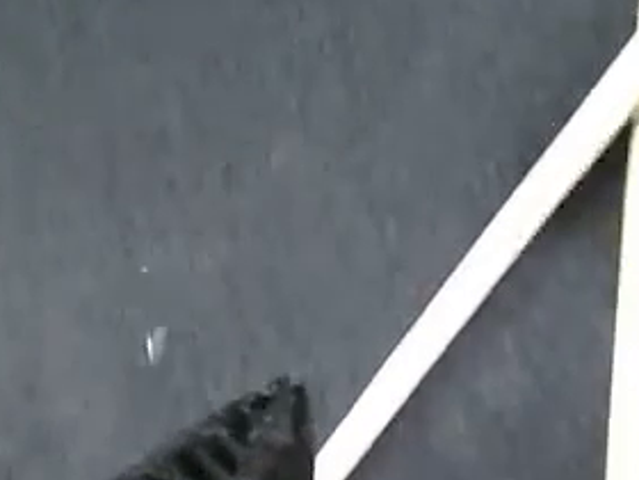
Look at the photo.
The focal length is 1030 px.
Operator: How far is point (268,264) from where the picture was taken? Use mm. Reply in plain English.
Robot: The depth at point (268,264) is 159 mm.
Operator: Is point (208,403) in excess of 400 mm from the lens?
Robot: No
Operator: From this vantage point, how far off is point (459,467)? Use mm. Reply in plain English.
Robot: The z-distance from the camera to point (459,467) is 157 mm.
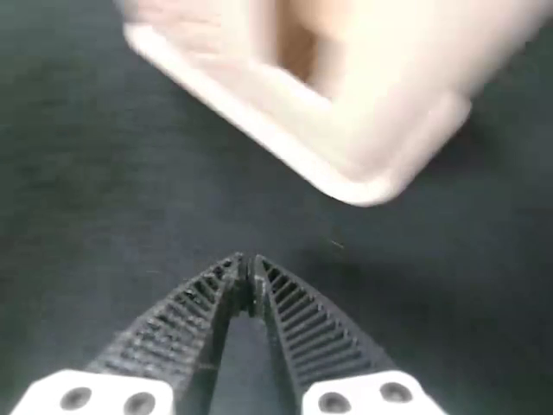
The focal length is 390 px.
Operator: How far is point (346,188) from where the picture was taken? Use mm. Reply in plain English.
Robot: The depth at point (346,188) is 156 mm.
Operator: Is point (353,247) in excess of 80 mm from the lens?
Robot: Yes
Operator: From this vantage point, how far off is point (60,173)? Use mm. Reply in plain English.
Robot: The z-distance from the camera to point (60,173) is 166 mm.
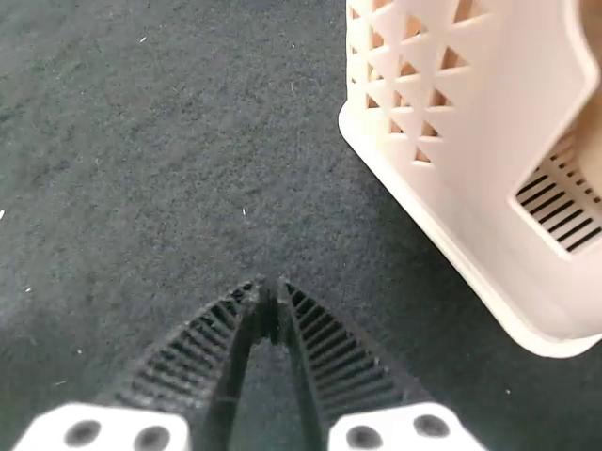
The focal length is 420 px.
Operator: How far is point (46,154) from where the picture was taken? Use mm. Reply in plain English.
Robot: The depth at point (46,154) is 203 mm.
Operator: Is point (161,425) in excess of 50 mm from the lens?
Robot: Yes
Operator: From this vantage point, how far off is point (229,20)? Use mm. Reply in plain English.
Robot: The z-distance from the camera to point (229,20) is 228 mm.
